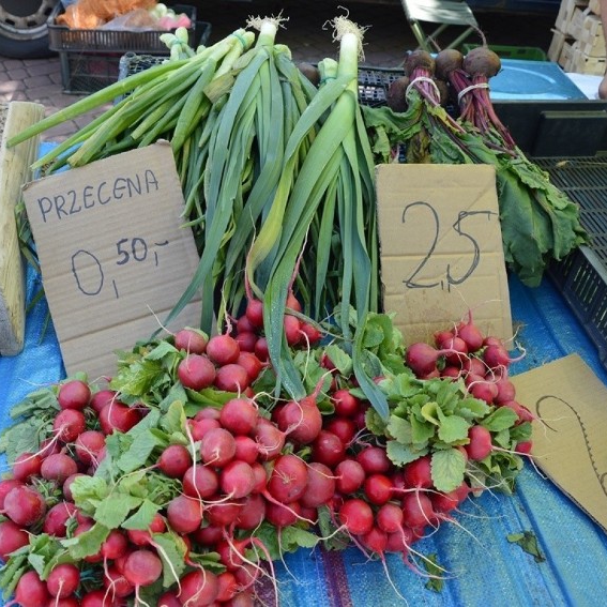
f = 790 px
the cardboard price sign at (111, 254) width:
0.5 ft
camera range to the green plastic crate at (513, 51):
5.3 ft
